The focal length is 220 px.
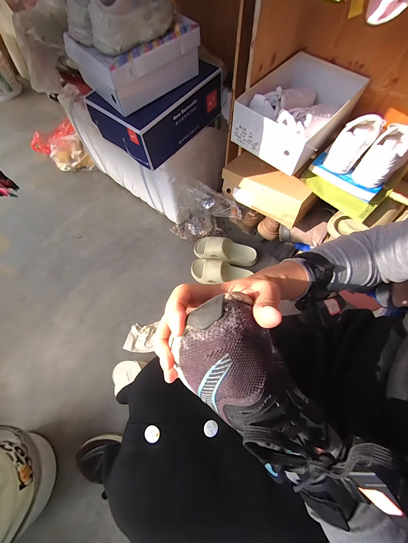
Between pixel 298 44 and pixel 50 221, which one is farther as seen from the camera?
pixel 50 221

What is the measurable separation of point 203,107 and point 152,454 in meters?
0.785

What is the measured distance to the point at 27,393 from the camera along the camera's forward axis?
70.4 cm

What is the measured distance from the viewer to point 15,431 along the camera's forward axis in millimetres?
555

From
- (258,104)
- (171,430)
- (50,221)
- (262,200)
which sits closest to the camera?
(171,430)

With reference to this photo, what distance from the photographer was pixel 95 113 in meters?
0.565

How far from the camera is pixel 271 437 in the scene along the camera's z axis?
0.167 meters

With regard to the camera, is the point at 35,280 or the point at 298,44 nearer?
the point at 298,44

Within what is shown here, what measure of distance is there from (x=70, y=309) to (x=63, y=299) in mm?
51

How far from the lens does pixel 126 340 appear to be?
0.761 meters

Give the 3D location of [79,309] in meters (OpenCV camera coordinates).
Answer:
(-0.463, 0.142, 0.809)

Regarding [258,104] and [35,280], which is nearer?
[258,104]

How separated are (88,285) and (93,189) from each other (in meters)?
0.498

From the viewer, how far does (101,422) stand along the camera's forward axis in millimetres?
661

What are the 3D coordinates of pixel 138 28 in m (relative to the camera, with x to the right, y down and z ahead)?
(-0.130, -0.486, 0.434)

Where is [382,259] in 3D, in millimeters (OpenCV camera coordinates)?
(233, -16, 283)

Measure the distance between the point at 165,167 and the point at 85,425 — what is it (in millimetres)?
827

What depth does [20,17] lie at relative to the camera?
21.85 inches

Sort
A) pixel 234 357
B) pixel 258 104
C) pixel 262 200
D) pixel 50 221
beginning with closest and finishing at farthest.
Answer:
pixel 234 357 < pixel 258 104 < pixel 262 200 < pixel 50 221

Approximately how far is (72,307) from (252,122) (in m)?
0.832

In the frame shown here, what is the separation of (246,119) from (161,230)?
544 mm

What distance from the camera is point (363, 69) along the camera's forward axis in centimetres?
55.2

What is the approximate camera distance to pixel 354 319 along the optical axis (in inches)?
15.19
